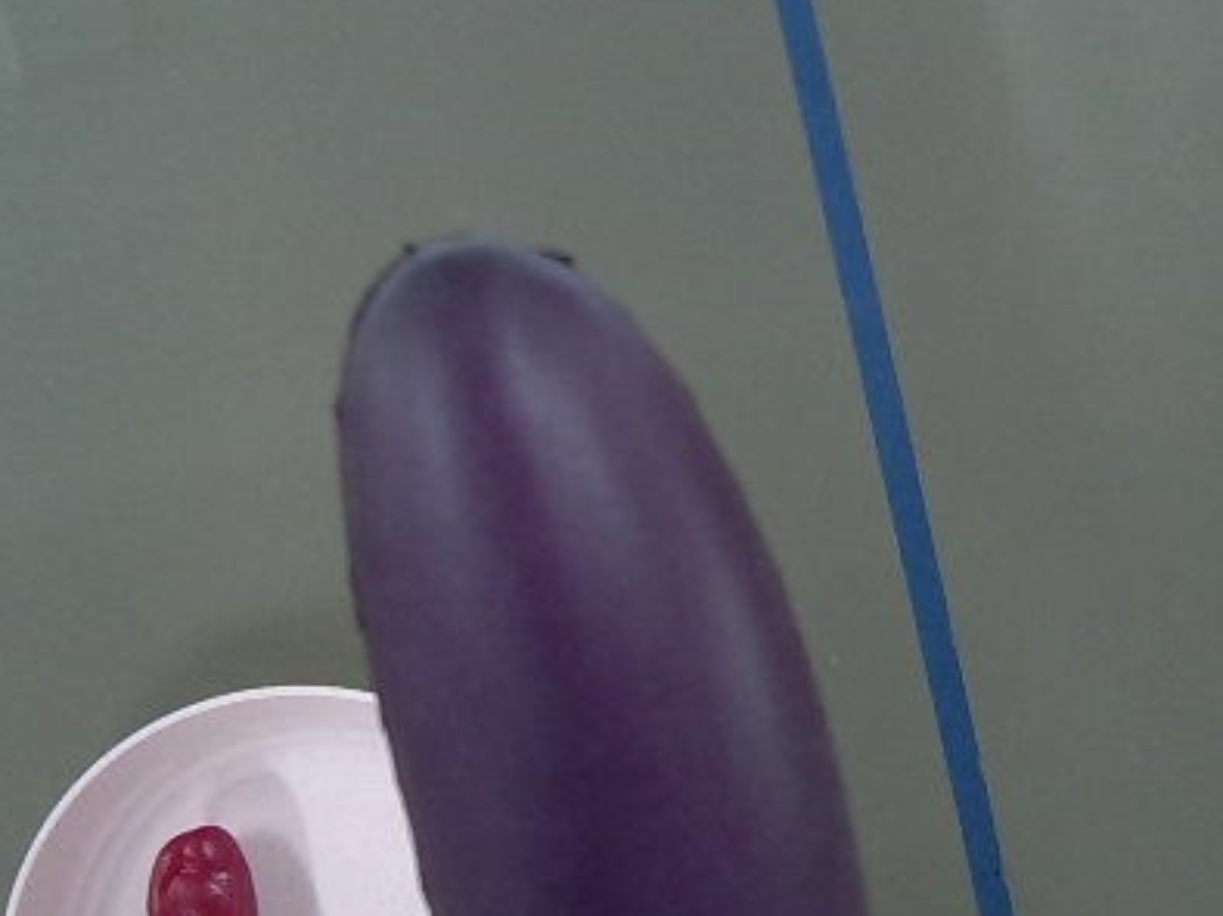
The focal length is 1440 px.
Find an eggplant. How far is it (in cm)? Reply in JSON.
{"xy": [616, 765], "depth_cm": 11.8}
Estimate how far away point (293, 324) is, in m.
0.442
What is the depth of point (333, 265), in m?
0.439
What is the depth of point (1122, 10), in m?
0.407
